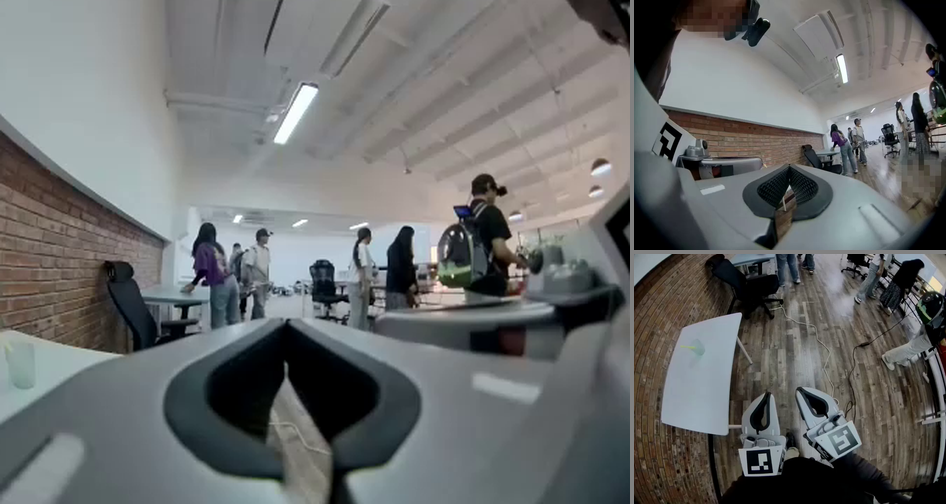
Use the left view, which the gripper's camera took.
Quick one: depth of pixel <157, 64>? 100.9 cm
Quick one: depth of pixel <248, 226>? 425.3 cm
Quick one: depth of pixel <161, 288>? 212.1 cm
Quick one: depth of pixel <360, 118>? 265.0 cm
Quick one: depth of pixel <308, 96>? 186.1 cm
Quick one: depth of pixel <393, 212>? 427.9 cm
